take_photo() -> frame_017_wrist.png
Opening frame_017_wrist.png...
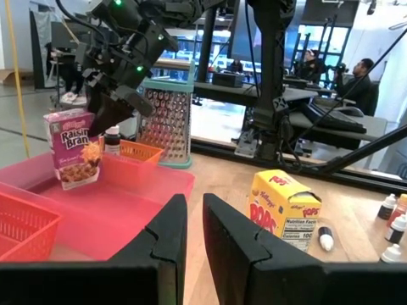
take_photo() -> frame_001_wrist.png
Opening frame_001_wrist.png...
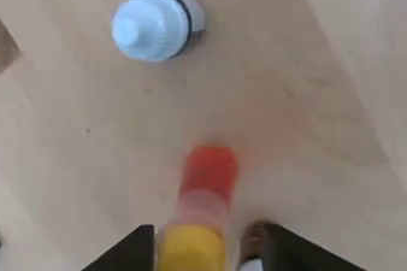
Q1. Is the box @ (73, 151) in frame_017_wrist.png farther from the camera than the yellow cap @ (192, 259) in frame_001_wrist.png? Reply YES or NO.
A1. YES

